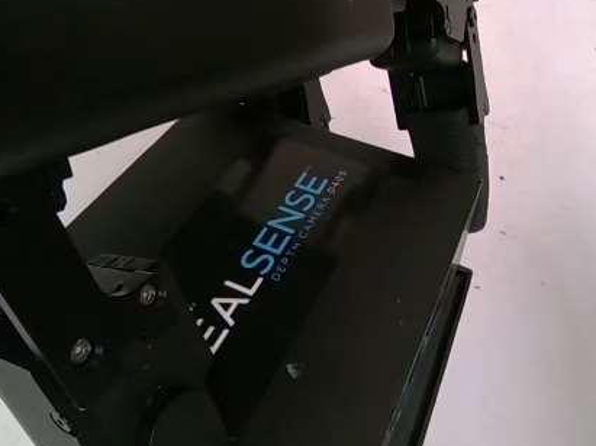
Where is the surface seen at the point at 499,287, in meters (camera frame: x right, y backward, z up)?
(0.091, -0.255, -0.029)

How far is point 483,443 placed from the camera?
221 millimetres

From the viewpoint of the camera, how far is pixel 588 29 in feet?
1.146

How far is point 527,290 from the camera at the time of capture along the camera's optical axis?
0.842 feet

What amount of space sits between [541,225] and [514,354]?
0.070 m

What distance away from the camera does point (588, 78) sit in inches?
12.92

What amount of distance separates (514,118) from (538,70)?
0.151 feet

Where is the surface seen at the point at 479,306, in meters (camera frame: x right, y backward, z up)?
(0.080, -0.250, -0.037)

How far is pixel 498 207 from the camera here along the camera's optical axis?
275 millimetres

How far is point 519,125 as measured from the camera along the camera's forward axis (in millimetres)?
303

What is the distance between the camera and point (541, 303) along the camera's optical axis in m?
0.255

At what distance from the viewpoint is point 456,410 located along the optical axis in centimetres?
22.6

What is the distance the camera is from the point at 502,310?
9.84 inches

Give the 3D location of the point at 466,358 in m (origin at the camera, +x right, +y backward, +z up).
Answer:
(0.070, -0.238, -0.056)
